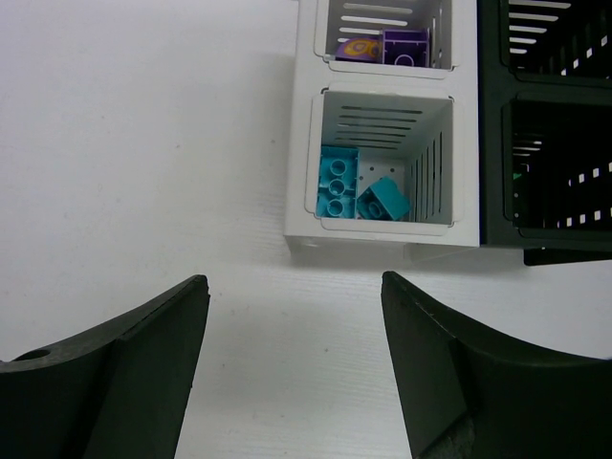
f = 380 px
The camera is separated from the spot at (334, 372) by 318mm.
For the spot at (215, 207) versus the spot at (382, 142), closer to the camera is the spot at (382, 142).
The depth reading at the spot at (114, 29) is 356mm.
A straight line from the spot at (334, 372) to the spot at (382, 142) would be 192mm long.
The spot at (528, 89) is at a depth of 218mm.
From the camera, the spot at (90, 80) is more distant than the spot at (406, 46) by 88mm.
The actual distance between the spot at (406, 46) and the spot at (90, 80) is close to 285mm.
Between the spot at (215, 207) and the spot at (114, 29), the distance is 201mm.
